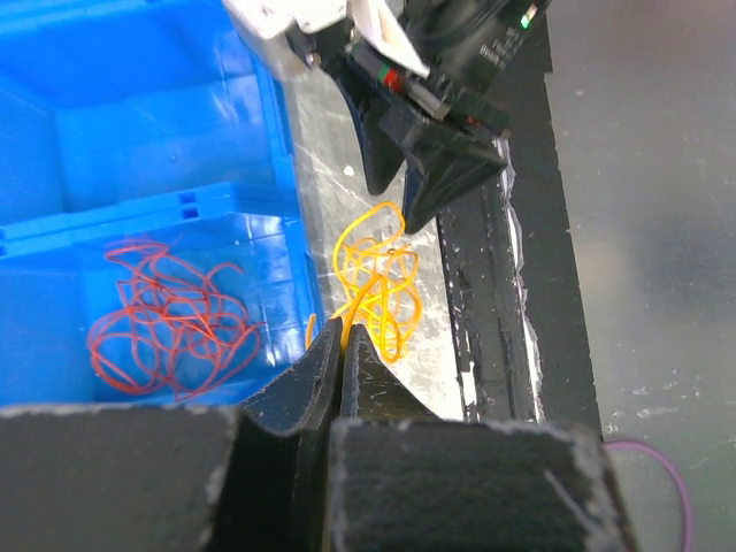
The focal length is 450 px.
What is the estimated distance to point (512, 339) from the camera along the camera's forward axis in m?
0.41

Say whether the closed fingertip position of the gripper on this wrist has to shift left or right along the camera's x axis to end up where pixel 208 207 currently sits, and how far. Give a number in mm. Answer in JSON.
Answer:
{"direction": "left", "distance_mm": 100}

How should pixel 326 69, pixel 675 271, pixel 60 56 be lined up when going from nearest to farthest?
pixel 326 69, pixel 60 56, pixel 675 271

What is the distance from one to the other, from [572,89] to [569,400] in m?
0.28

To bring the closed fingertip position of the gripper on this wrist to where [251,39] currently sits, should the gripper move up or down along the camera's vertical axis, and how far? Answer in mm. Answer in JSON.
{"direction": "up", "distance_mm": 115}

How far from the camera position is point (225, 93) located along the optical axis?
416 mm

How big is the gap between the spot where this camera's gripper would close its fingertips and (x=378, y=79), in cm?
12.5

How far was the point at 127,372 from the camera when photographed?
1.334 feet

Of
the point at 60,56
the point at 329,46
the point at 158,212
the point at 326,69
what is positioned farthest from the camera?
the point at 60,56

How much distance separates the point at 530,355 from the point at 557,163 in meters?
0.18

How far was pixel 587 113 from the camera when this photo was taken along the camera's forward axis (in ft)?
1.35

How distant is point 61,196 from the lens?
16.06 inches

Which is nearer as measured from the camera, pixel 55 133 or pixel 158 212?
pixel 158 212

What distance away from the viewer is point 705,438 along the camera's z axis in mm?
402

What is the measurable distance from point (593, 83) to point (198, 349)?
43.7 cm

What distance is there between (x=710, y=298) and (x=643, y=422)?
0.13m

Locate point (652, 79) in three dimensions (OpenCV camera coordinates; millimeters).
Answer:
(264, -184, 411)

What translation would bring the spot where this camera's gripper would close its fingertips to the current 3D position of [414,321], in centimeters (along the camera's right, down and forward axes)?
(4.9, 2.1, 25.9)

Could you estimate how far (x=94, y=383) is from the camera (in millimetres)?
405

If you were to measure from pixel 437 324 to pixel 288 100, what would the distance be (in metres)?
0.25

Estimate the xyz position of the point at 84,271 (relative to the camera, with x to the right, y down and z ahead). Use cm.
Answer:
(-25.5, -0.6, 40.3)

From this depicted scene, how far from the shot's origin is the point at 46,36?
31.8 cm

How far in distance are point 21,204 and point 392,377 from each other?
399mm

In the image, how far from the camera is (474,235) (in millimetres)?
410

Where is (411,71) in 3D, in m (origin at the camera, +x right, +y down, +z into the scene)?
(0.020, -0.093, 0.202)

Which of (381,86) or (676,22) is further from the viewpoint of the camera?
(676,22)

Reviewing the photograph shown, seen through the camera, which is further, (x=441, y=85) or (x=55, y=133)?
(x=55, y=133)
